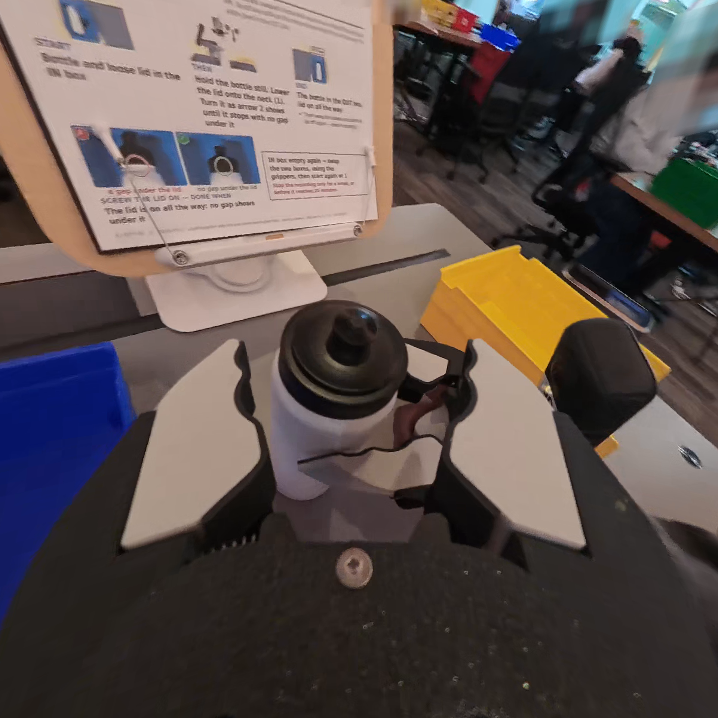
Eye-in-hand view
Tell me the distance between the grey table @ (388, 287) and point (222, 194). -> Somewhere around 12.0 in.
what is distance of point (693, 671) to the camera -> Maybe 1.7 in.
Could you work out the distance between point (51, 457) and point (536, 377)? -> Roughly 19.1 in.
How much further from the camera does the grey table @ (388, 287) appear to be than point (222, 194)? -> Approximately 9.8 in.
